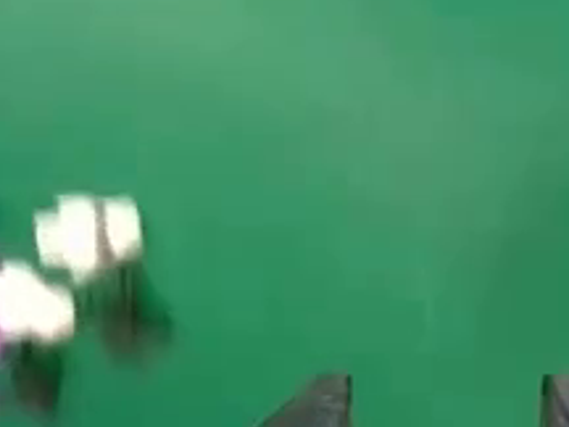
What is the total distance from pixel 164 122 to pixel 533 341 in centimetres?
12.8

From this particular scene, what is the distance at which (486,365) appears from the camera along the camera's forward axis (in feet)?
0.732

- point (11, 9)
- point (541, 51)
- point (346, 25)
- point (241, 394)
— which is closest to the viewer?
point (541, 51)

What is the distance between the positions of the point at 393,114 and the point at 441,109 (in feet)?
0.044

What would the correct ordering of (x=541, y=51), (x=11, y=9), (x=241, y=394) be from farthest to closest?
(x=11, y=9), (x=241, y=394), (x=541, y=51)

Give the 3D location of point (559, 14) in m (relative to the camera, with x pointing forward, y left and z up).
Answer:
(0.211, -0.069, 0.050)

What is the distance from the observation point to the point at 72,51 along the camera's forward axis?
0.283 m

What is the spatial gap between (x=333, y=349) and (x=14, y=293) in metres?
0.117

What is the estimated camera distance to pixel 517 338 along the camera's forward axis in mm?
219

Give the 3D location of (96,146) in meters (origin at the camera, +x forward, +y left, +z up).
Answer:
(0.281, 0.058, 0.021)

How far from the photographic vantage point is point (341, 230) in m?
0.242

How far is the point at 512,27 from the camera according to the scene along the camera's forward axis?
21.7cm

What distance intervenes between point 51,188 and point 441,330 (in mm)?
138

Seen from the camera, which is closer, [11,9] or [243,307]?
[243,307]

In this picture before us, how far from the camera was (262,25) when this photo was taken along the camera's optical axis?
0.822ft

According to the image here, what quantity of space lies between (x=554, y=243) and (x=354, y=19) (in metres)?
0.081

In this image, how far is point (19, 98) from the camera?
11.59 inches

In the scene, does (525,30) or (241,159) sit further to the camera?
(241,159)

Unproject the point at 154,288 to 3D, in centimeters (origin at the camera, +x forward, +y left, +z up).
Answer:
(27.3, 4.0, -2.4)

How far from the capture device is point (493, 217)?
0.724 feet

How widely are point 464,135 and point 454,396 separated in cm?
7.0

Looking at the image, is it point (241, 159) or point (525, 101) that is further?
point (241, 159)

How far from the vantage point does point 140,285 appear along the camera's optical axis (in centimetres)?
27.5
